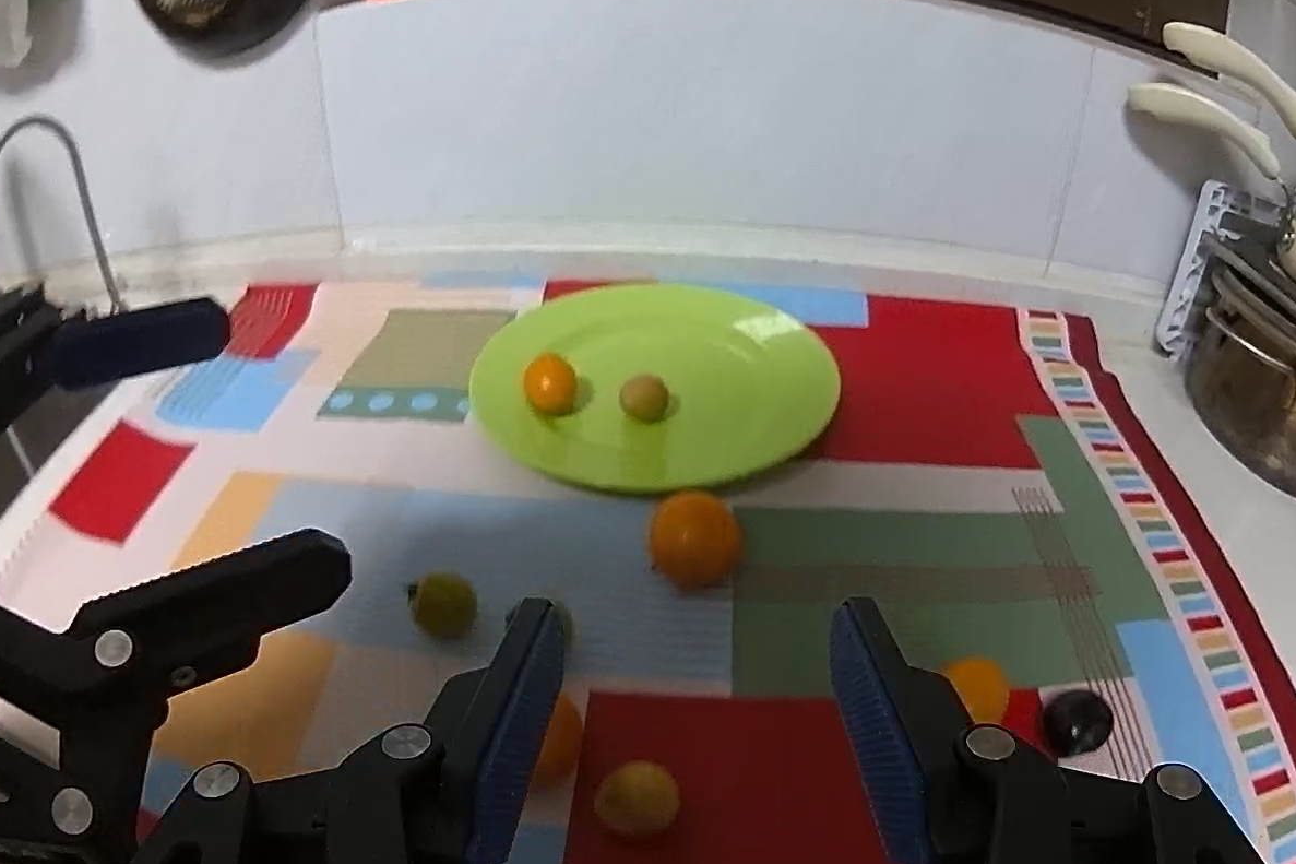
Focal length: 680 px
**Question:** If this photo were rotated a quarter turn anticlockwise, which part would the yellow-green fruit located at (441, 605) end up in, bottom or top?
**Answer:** bottom

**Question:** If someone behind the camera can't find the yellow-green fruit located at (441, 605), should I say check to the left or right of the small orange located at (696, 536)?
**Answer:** left

